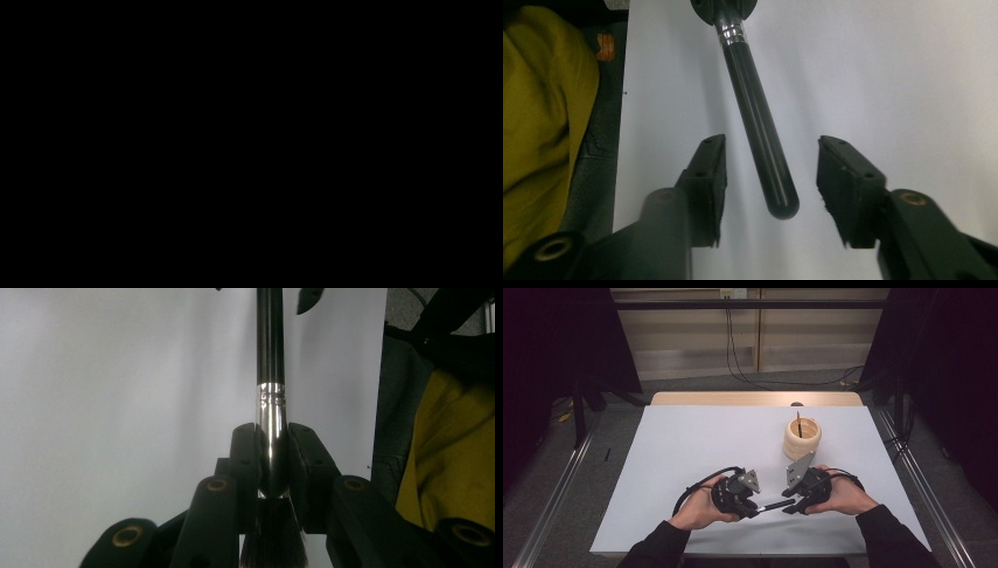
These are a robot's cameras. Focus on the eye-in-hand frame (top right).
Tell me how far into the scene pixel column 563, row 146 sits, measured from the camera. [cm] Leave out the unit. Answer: 24.2
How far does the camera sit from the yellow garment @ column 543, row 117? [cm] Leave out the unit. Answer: 22.7
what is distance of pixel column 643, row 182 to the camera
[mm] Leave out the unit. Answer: 167
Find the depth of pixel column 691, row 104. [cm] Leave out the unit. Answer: 17.8
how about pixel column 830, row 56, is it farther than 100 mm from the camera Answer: Yes.
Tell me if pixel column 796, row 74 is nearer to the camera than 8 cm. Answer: No.
